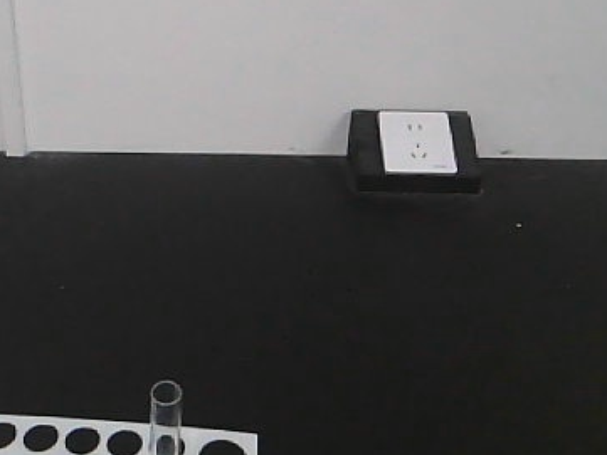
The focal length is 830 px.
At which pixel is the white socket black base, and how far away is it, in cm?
(427, 151), 99.7 cm
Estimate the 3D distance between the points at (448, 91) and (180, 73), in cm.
33.7
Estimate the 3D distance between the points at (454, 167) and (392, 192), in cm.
8.1
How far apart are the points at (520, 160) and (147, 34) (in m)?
0.513
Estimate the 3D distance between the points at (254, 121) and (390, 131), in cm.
17.3
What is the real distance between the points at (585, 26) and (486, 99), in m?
0.145
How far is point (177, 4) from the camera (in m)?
1.007
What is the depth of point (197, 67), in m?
1.044
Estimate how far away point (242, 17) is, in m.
1.012
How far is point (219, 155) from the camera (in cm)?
108.2
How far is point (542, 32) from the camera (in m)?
1.012
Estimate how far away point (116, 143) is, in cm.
108.6
